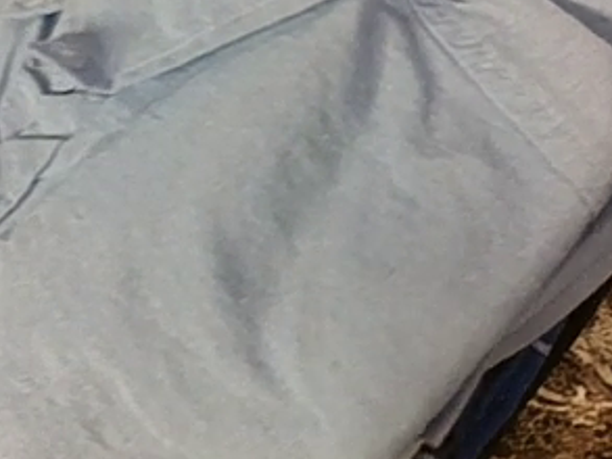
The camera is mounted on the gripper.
**Question:** Give the 3D distance separating the spot at pixel (209, 57) and the spot at pixel (126, 86). Answer in mm.
**Answer:** 26 mm

**Question:** Report the depth value at the spot at pixel (199, 101). Answer in mm.
**Answer:** 176 mm

**Question:** How much farther from the viewer is the spot at pixel (562, 343) than the spot at pixel (487, 107)? Answer in mm.
**Answer:** 90 mm

**Question:** which of the spot at pixel (126, 86) and the spot at pixel (585, 195) does the camera see from farther away
**Answer:** the spot at pixel (126, 86)

**Question:** What's the depth of the spot at pixel (209, 57) in this frame? Answer in mm.
**Answer:** 176 mm

**Question:** What distance separates the spot at pixel (199, 101) from the spot at pixel (487, 107)? Answer in mm.
**Answer:** 71 mm

**Question:** What's the camera's distance to the spot at pixel (214, 86)? Answer in mm.
**Answer:** 175 mm

